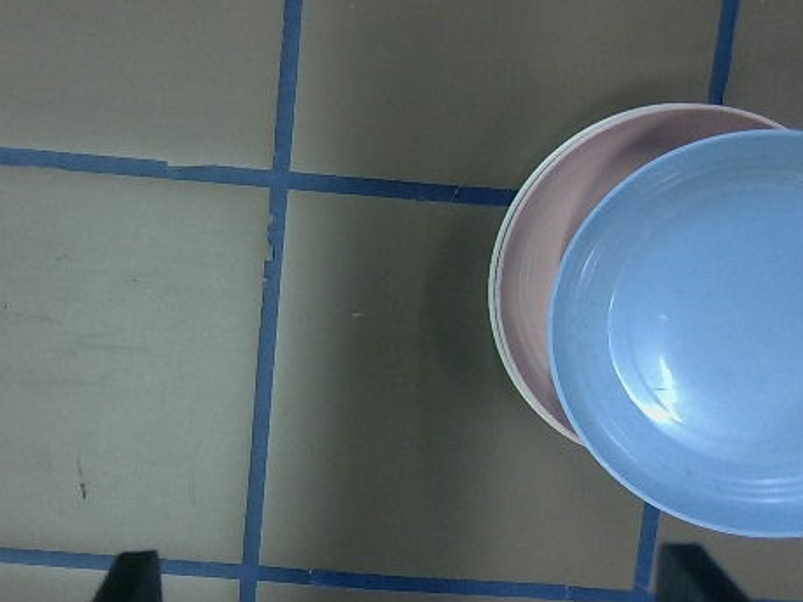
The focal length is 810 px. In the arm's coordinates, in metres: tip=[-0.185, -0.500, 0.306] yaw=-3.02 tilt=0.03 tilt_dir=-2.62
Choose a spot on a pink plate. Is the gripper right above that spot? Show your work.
Pink plate: pixel (571, 182)
Going straight down, the gripper lands at: (352, 317)
Offset right in the image ≈ 0.122 m
Offset up in the image ≈ 0.076 m
Image right, in the arm's axes = (cos(yaw), sin(yaw)) = (cos(-3.02), sin(-3.02)) = (-0.993, -0.121)
Image up, in the arm's axes = (-sin(yaw), cos(yaw)) = (0.121, -0.993)
Move = offset right × image right + offset up × image up = 0.122 × (-0.993, -0.121) + 0.076 × (0.121, -0.993) = (-0.112, -0.090) m
Target = tip + move = (-0.185, -0.500) + (-0.112, -0.090) = (-0.297, -0.590) m
Distance to move = √((-0.112)² + (-0.090)²) = 0.144 m
Lined up (within 0.02 m)? 0.144 ≥ 0.02, so no
